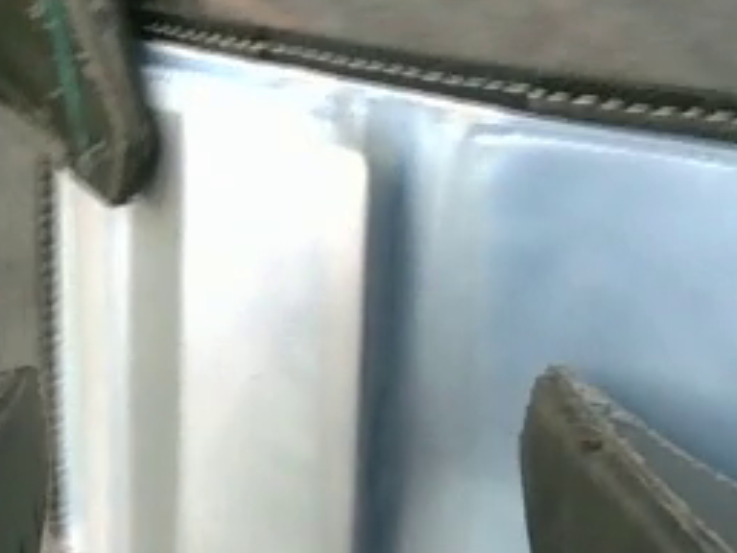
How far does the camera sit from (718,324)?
0.13 meters

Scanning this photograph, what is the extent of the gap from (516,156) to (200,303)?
58 mm

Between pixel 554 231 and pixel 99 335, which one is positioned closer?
pixel 554 231

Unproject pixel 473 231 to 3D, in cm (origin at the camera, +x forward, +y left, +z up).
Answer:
(14.9, -1.2, 0.5)

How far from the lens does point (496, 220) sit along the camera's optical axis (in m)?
0.15

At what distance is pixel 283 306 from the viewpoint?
168 mm

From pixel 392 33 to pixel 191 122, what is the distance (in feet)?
0.94

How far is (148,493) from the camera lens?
0.20 m

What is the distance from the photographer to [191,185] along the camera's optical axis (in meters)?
0.18

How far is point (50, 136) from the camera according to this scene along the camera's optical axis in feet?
0.62

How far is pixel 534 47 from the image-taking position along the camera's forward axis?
0.42m

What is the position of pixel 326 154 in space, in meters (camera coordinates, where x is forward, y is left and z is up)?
(0.158, 0.006, 0.016)

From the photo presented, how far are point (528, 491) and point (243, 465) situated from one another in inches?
1.91

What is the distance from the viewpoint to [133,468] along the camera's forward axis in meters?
0.20

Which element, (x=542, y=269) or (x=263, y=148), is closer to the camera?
(x=542, y=269)

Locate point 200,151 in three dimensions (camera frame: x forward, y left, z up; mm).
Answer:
(174, 24, 18)

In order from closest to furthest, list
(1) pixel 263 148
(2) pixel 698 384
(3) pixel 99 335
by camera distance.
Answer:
(2) pixel 698 384 → (1) pixel 263 148 → (3) pixel 99 335

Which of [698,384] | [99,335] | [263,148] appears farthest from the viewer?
[99,335]

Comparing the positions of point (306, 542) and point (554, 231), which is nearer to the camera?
point (554, 231)

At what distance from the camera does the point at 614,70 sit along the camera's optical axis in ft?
1.30

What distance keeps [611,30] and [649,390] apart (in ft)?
0.94

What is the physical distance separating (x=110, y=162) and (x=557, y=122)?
70 mm
